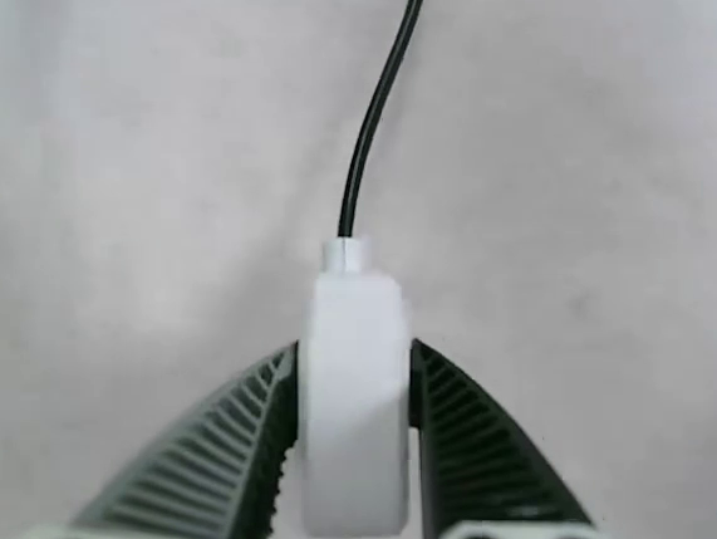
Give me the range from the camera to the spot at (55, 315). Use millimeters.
143 millimeters from the camera.
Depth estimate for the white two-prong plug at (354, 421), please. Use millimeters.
Roughly 111 millimeters from the viewpoint.
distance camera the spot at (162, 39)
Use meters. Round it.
About 0.13 meters from the camera.
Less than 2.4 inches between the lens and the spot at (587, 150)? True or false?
false
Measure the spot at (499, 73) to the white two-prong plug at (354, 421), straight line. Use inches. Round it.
roughly 3 inches
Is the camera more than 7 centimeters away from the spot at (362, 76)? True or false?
true
